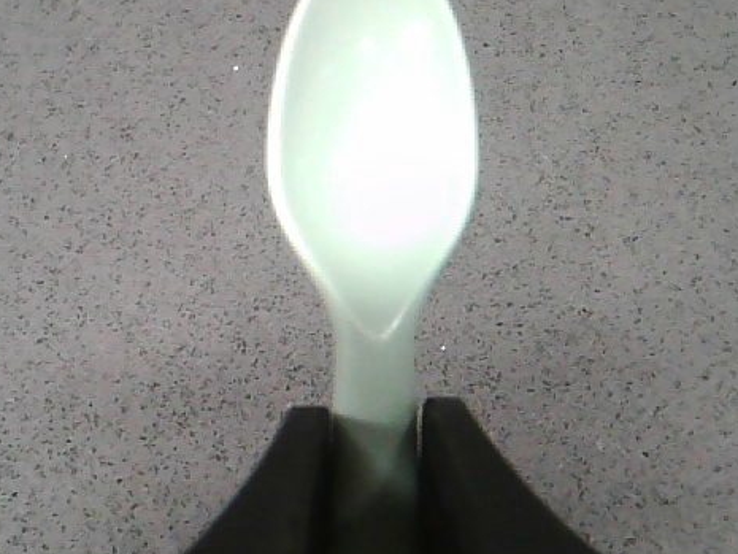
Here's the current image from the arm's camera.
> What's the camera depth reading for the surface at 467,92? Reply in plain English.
About 149mm from the camera.
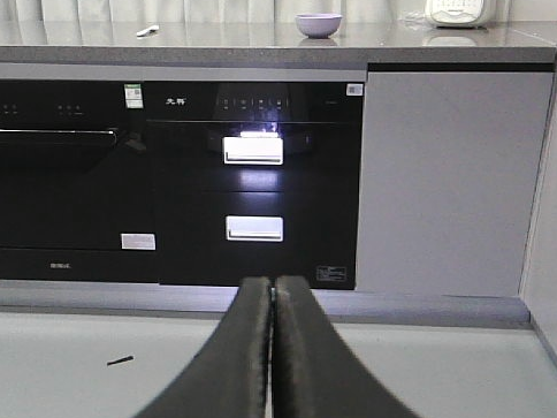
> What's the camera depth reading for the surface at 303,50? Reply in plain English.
About 1409mm from the camera.
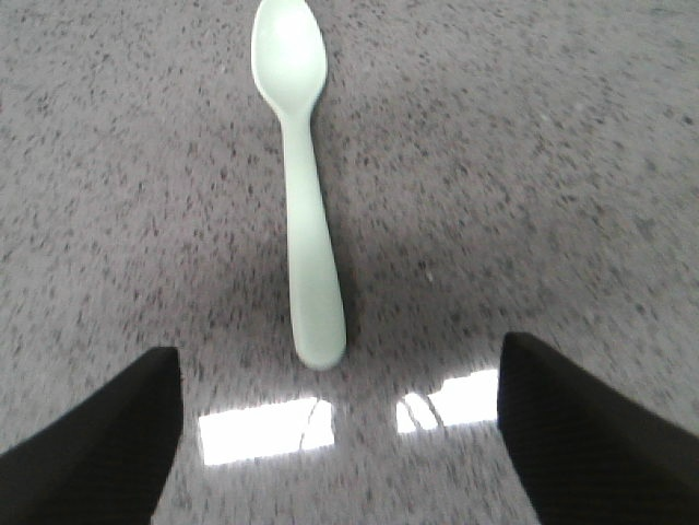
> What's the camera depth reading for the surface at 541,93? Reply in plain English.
About 238mm from the camera.
